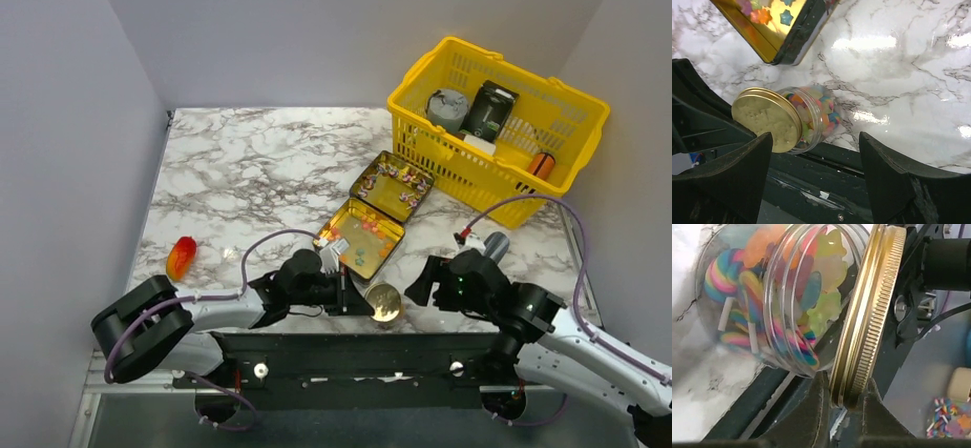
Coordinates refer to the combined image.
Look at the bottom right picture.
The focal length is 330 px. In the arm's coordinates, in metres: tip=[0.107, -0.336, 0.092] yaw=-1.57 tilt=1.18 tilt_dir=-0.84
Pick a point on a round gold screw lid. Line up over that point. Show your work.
Round gold screw lid: pixel (867, 305)
Spot straight below the gripper: (793, 373)
Offset right in the image: about -0.015 m (measured parallel to the ground, though from here the point appears right of the landing spot)
Offset up in the image: about 0.037 m
Image right, in the arm's axes = (cos(yaw), sin(yaw)) = (cos(-1.57), sin(-1.57)) = (0.001, -1.000)
Image up, in the arm's axes = (-sin(yaw), cos(yaw)) = (1.000, 0.001)
Move = offset right * image right + offset up * image up = -0.015 * (0.001, -1.000) + 0.037 * (1.000, 0.001) = (0.037, 0.015) m
Target = tip + move = (0.107, -0.336) + (0.037, 0.015) = (0.144, -0.321) m
Length of the move = sqrt(0.037^2 + 0.015^2) = 0.040 m
Lined up before the move (within 0.02 m)? 0.040 >= 0.02, so no
